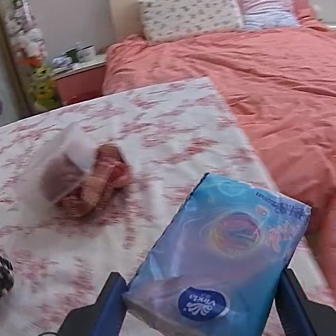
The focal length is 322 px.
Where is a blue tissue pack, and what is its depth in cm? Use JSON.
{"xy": [223, 260], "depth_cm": 11.7}
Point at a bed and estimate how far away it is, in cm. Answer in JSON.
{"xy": [335, 96], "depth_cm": 102.6}
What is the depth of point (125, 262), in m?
0.218
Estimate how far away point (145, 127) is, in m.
0.381
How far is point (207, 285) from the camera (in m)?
0.111
